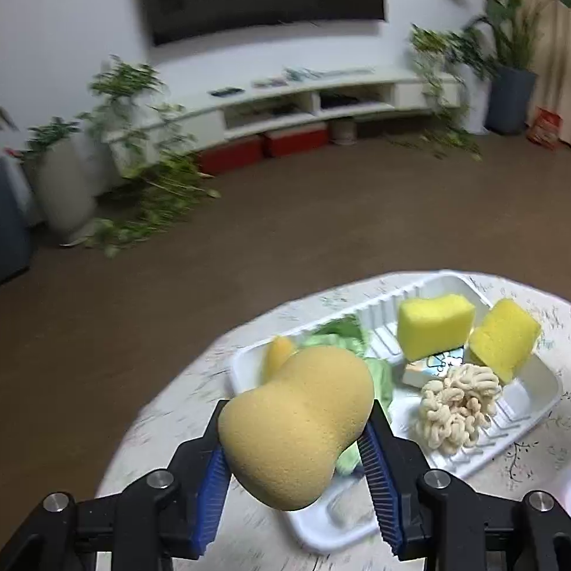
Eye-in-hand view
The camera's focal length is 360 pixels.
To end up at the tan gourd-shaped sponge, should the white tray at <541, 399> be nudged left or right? Left.
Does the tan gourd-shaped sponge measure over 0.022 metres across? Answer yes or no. Yes.
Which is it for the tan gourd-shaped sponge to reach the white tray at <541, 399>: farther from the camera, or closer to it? Farther.
